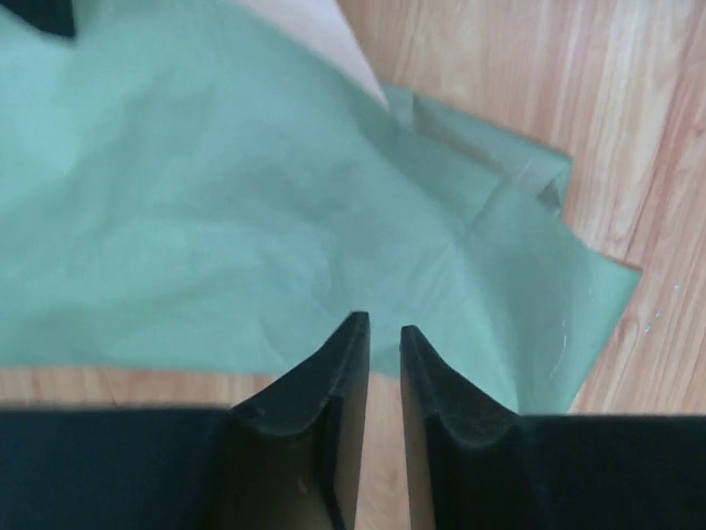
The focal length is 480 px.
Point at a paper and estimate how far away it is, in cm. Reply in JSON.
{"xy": [175, 199], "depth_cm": 26.4}
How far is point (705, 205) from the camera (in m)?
0.229
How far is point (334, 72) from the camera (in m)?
0.236
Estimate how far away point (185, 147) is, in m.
0.256
